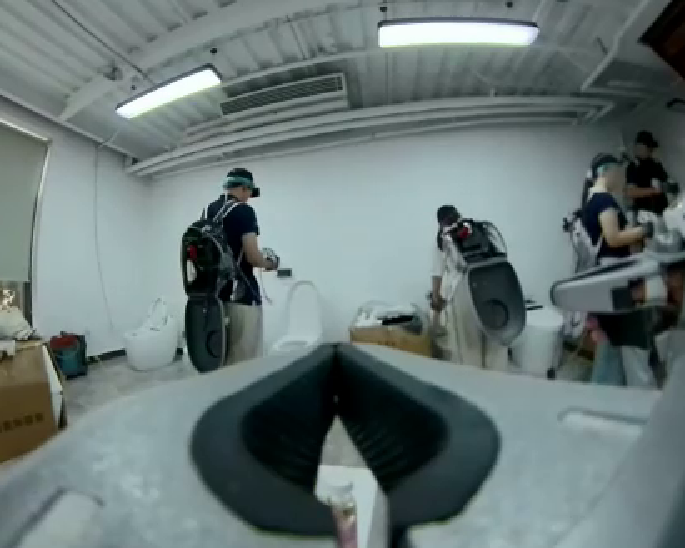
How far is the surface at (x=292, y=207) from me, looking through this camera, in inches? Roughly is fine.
Maybe 108 in.

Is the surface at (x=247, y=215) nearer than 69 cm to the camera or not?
Nope

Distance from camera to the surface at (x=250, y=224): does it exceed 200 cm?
Nope

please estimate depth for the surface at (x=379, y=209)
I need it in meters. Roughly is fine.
That's 2.63 m.

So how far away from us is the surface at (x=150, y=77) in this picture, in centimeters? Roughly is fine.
Roughly 146 cm.

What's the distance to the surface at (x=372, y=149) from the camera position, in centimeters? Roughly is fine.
259 cm, roughly.

